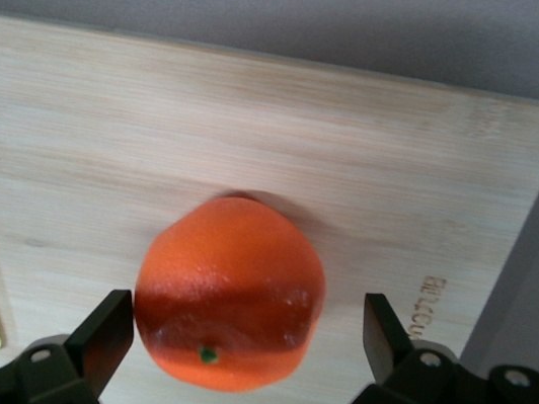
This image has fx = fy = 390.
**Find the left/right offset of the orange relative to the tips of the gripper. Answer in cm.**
Left: 0.4 centimeters

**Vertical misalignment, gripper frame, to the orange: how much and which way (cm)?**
Up: 2.2 centimeters

